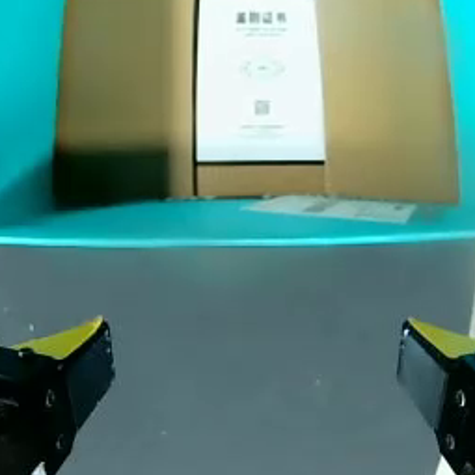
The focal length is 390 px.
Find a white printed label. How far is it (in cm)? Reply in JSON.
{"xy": [257, 77], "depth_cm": 34.5}
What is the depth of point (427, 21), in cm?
34.3
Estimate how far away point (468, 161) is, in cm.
32.8
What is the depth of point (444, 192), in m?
0.35
